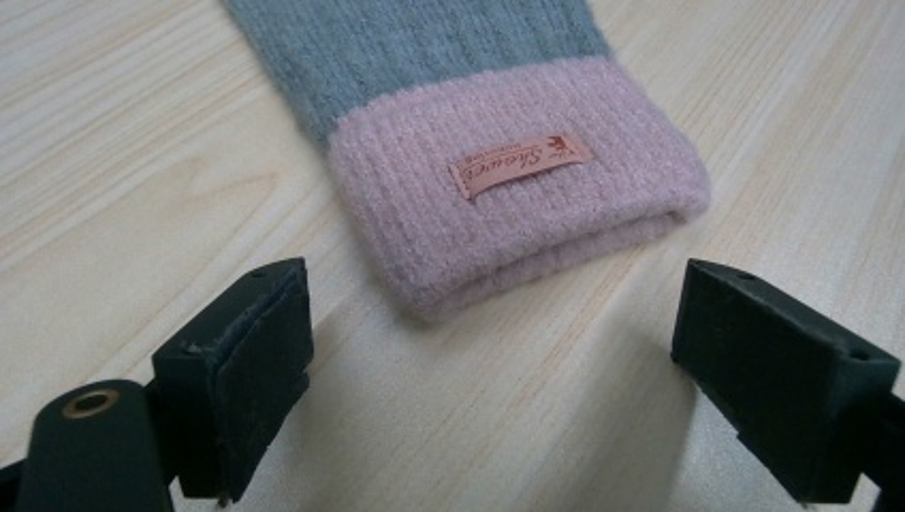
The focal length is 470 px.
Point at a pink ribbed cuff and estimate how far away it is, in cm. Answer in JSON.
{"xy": [457, 248], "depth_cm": 9.8}
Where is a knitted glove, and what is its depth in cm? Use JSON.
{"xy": [513, 165], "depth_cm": 10.5}
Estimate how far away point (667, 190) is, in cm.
10.3
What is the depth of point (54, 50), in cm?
14.9
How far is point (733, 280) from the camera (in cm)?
7.8
